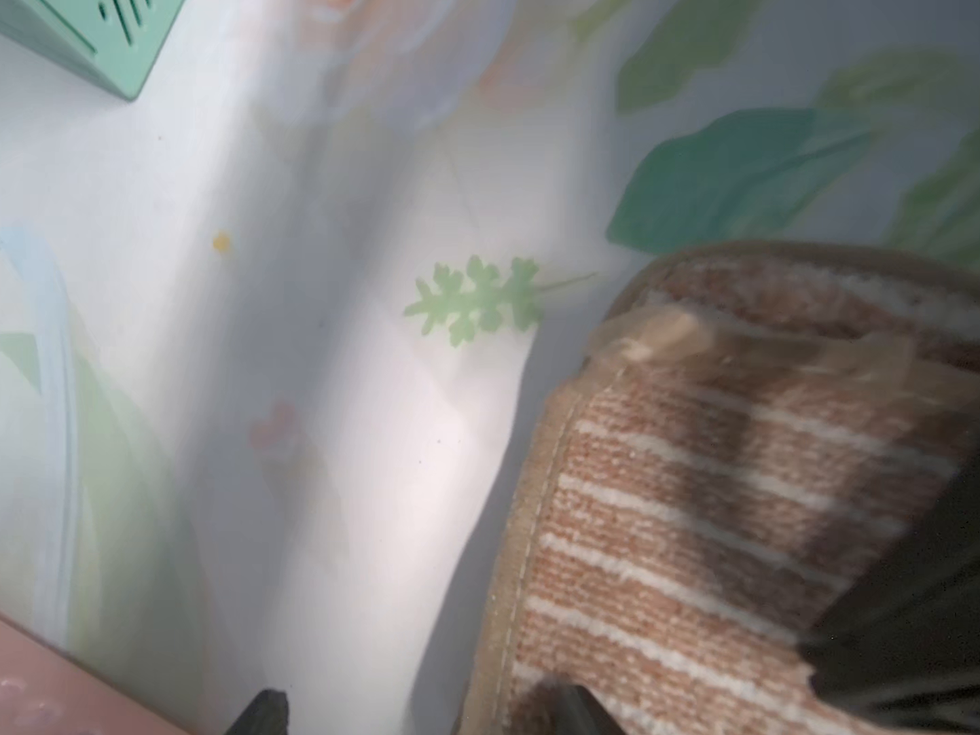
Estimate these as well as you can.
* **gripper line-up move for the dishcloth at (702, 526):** 0.058 m right and 0.027 m up
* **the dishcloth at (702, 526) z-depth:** 0.096 m
